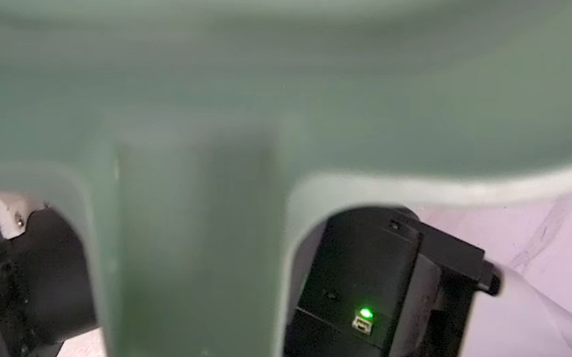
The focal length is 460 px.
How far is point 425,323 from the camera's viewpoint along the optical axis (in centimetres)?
19.2

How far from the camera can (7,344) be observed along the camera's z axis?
162 millimetres

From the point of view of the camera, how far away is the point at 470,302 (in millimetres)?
194

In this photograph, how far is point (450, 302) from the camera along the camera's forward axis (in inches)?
7.63

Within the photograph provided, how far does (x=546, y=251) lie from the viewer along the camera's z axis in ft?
2.141

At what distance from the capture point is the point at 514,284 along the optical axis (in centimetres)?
19.9

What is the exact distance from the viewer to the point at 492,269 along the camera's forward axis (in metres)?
0.199
